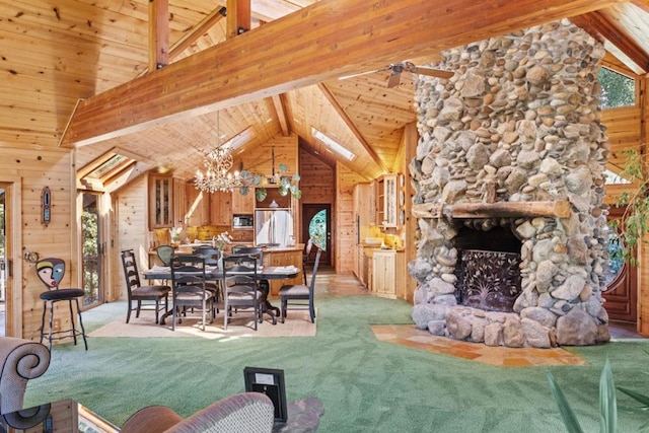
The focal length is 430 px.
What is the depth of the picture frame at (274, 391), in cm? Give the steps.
Opposite edges: (275, 368), (275, 422)
Actual span: about 23.8 cm
Span in pixels = 422 - 368 = 54 px
Depth = focal length * actual span / span in pixels = 430 * 23.8 / 54 = 189.5 cm
